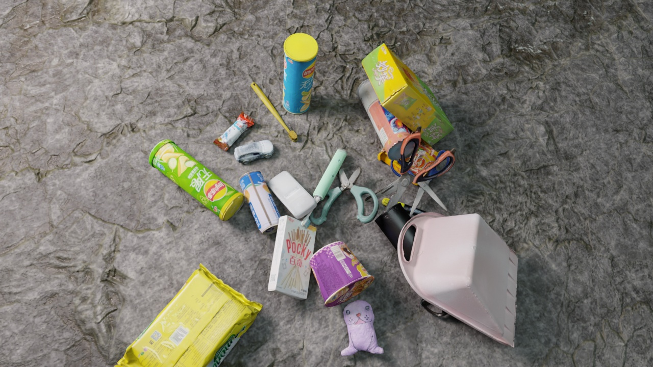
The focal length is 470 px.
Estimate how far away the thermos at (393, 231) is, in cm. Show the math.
Edges: (389, 208), (449, 317)
Real span across the view ≈ 26.1 cm
Span in pixels = √((449 − 389)² + (317 − 208)²) = 124 px
Distance from the camera = focal length × real span / span in pixels = 470 × 26.1 / 124 = 98.9 cm
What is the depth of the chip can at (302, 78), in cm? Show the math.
Edges: (301, 33), (299, 114)
Real span across the view ≈ 18.4 cm
Span in pixels = √((301 − 299)² + (114 − 33)²) = 81 px
Distance from the camera = focal length × real span / span in pixels = 470 × 18.4 / 81 = 106.8 cm
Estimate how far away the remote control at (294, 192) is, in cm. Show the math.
Edges: (276, 175), (308, 213)
Real span across the view ≈ 10.9 cm
Span in pixels = √((308 − 276)² + (213 − 175)²) = 50 px
Distance from the camera = focal length × real span / span in pixels = 470 × 10.9 / 50 = 102.5 cm
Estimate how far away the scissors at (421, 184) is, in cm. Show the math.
Edges: (388, 207), (446, 207)
Real span across the view ≈ 13.1 cm
Span in pixels = 446 − 388 = 58 px
Distance from the camera = focal length × real span / span in pixels = 470 × 13.1 / 58 = 106.2 cm
